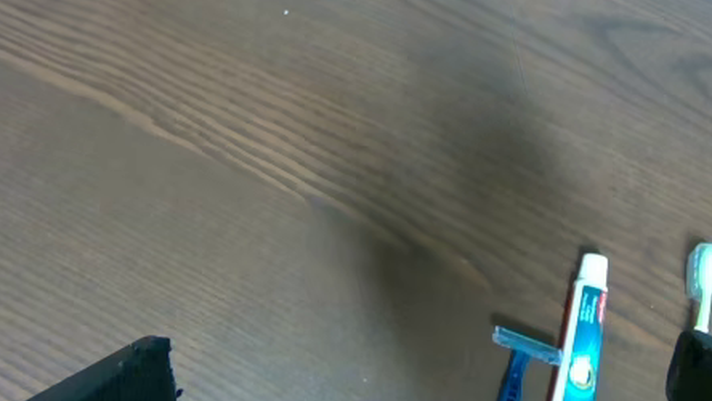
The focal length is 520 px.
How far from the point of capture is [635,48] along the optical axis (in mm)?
417

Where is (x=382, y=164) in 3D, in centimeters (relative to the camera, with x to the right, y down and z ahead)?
(2.0, -2.6, 37.4)

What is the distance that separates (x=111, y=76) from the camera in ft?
1.310

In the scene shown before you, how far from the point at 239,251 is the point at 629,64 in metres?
0.342

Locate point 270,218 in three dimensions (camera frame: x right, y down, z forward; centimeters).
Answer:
(-5.6, 1.2, 35.8)

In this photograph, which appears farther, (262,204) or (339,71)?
(339,71)

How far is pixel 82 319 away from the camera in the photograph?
33.4cm

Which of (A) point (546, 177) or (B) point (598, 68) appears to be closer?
(A) point (546, 177)

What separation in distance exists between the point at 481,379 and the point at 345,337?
88mm

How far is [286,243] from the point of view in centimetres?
35.2

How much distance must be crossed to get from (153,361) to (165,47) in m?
0.365

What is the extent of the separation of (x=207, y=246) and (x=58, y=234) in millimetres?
94

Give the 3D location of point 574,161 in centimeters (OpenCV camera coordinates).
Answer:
(16.5, -2.9, 37.6)

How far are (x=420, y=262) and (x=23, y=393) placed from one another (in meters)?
0.243

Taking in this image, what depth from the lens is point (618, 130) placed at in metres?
0.387

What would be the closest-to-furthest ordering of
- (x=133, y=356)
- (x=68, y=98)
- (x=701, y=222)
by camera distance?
(x=133, y=356) → (x=701, y=222) → (x=68, y=98)

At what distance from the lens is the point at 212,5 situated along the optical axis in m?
0.426

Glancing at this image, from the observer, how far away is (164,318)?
1.096ft

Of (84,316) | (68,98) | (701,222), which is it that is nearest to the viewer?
(84,316)

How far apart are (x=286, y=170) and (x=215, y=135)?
0.058 metres

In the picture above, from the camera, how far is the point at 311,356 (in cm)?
32.6

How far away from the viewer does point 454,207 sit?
36.2cm

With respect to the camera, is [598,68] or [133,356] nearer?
[133,356]
